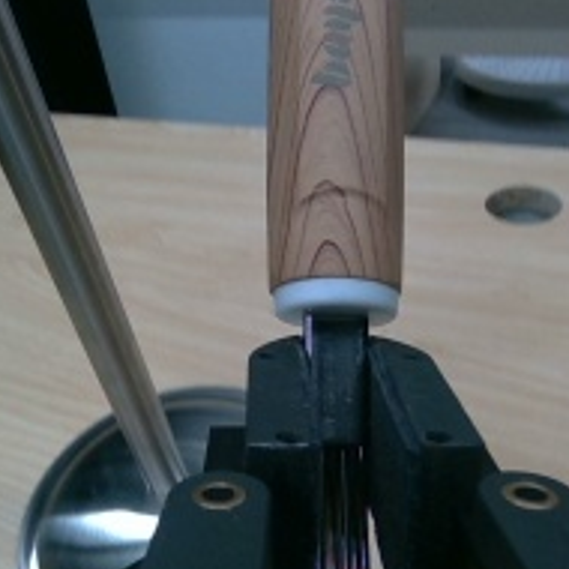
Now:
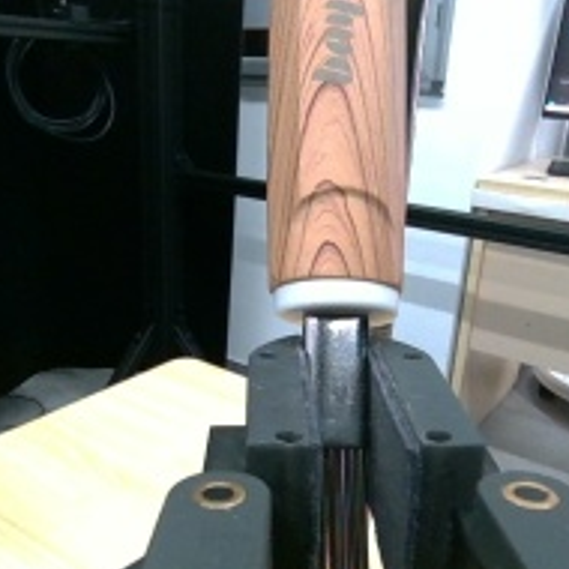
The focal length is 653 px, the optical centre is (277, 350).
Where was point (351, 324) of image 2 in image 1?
moved
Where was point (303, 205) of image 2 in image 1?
moved
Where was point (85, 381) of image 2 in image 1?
out of view
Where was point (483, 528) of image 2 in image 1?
on the gripper
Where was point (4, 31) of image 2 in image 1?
out of view
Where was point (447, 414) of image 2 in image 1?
on the gripper
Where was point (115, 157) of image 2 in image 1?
out of view
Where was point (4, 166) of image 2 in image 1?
out of view
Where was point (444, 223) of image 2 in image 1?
out of view
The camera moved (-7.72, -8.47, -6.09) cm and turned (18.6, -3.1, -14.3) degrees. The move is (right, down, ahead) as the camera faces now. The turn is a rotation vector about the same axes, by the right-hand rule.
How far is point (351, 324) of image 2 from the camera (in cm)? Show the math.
Match in image 1: it moved, so can't triangulate
Estimated depth ≈ 11.0 cm
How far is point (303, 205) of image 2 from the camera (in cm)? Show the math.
Match in image 1: it moved, so can't triangulate
Estimated depth ≈ 11.0 cm
